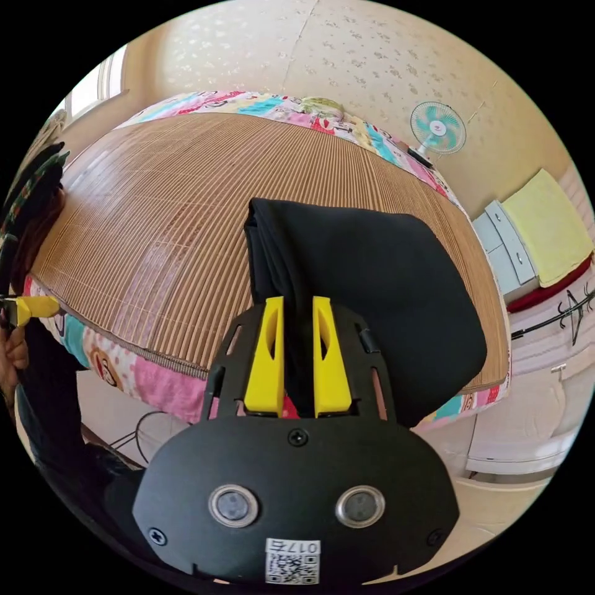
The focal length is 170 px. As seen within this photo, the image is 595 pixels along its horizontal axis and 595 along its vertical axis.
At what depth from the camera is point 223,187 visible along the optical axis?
249 mm

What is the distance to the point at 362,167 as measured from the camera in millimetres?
414

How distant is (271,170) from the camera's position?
0.296 metres

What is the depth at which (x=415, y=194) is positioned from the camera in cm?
45.3

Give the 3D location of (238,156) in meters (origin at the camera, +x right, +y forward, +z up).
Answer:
(-0.130, 0.296, 0.333)

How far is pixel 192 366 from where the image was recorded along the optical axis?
0.155m

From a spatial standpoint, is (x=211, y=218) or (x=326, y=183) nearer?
(x=211, y=218)

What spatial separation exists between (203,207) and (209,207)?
0.010 meters

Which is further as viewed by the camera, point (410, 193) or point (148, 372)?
point (410, 193)

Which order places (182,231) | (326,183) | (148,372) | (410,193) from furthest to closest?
(410,193), (326,183), (182,231), (148,372)

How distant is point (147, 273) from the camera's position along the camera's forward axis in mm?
171

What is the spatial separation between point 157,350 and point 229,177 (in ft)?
1.015

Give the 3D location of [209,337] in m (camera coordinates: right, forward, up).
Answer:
(-0.091, 0.168, -0.034)

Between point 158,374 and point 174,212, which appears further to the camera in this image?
point 174,212

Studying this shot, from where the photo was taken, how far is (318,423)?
49mm

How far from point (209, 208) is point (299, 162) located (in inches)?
10.34

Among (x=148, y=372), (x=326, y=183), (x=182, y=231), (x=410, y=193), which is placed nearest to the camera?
(x=148, y=372)

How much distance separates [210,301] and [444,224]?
72.0cm

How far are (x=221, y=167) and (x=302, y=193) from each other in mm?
178

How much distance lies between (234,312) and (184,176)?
11.82 inches

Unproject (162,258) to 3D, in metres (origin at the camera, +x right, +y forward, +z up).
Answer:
(-0.173, 0.182, 0.060)

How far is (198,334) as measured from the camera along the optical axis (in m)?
0.166

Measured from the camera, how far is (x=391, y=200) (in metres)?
0.377
